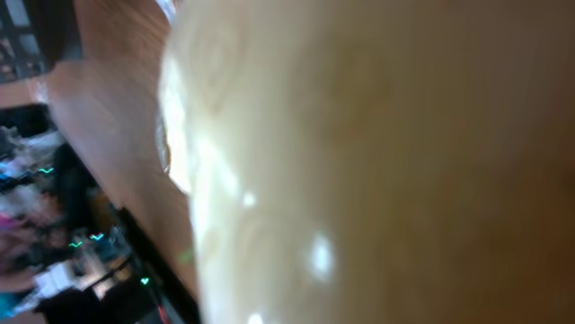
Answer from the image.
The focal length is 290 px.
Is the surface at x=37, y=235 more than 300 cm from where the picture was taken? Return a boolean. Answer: False
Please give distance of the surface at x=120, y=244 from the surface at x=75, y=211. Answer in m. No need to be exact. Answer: About 1.37 m apart.
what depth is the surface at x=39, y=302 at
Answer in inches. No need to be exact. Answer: The surface at x=39, y=302 sits about 14 in away.
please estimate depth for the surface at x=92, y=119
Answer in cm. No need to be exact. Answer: Estimated at 46 cm.
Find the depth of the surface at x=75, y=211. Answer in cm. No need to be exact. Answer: I'd estimate 155 cm.
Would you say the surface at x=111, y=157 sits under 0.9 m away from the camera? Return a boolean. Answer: True
